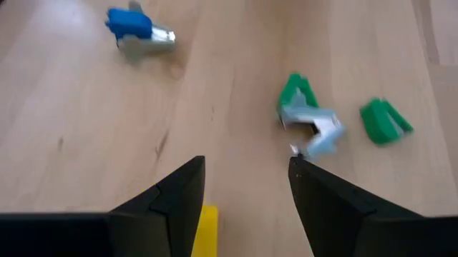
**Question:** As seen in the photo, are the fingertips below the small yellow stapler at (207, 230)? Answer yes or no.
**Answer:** No.

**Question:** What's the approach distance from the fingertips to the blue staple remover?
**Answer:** Moving straight along its axis, the tool tip reaches the level of the blue staple remover after 128 mm.

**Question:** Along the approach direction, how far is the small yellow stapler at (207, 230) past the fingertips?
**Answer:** Looking down the gripper's axis, the fingertips are behind the small yellow stapler at (207, 230) by 22 mm.

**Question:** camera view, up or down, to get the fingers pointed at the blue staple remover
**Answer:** To aim directly at the blue staple remover, the end effector must shift, in its own camera frame, up.

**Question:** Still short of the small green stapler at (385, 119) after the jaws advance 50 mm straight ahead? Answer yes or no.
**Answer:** Yes.

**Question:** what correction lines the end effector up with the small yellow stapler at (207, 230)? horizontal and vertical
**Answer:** The alignment correction needed for the small yellow stapler at (207, 230) in the gripper's own frame is 24 mm to the left and 60 mm down.

